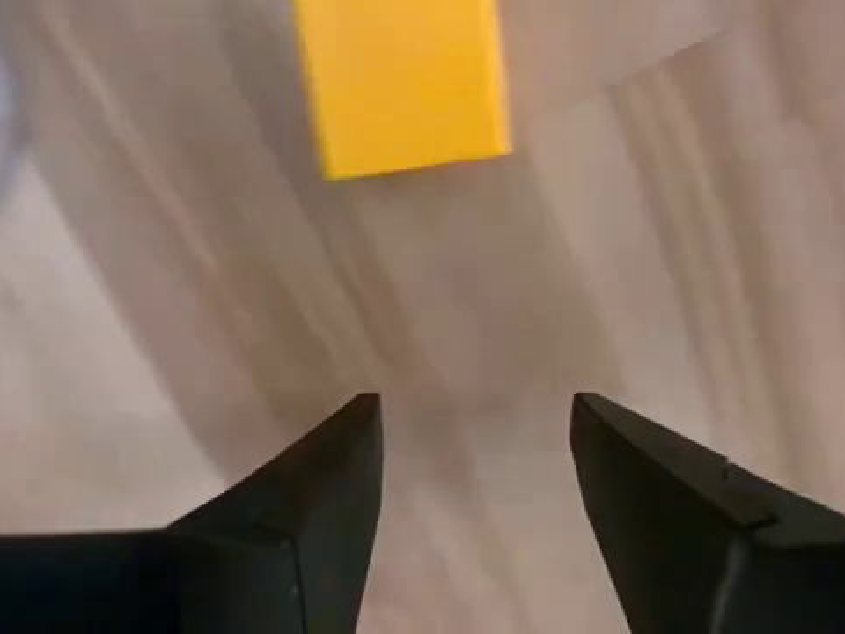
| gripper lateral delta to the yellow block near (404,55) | Left 15 mm |
